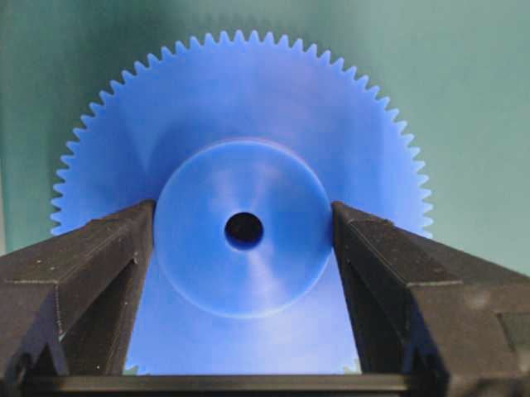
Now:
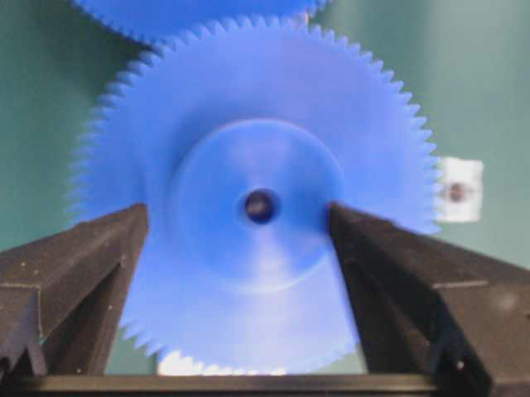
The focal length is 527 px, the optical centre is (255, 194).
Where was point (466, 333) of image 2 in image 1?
on the gripper
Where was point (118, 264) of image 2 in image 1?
on the gripper
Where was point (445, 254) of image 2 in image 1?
on the gripper
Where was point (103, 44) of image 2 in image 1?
out of view
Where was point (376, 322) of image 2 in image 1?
on the gripper
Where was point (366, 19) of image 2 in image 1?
out of view
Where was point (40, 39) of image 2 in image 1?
out of view
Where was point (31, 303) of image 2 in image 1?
on the gripper
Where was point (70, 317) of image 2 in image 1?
on the gripper
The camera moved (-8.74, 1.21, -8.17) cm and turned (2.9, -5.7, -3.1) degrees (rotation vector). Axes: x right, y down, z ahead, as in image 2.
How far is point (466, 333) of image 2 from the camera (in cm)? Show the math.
Match in image 1: it moves with the camera, so can't triangulate
Depth by eye ≈ 8.6 cm
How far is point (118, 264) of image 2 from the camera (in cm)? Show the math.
Match in image 1: it moves with the camera, so can't triangulate
Depth by eye ≈ 14.2 cm
